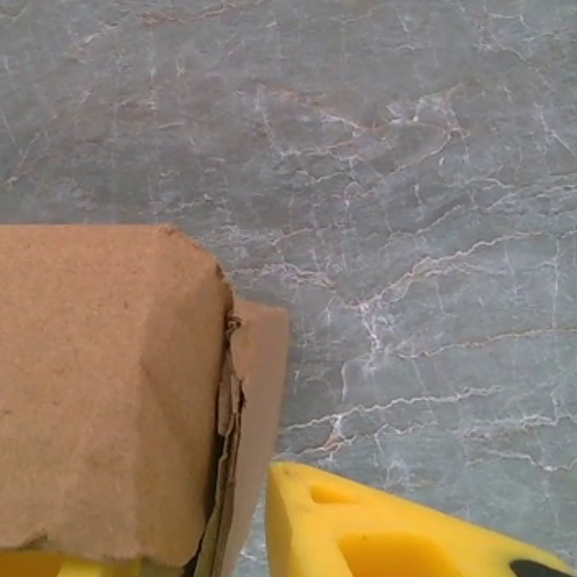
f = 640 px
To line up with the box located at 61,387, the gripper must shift left.
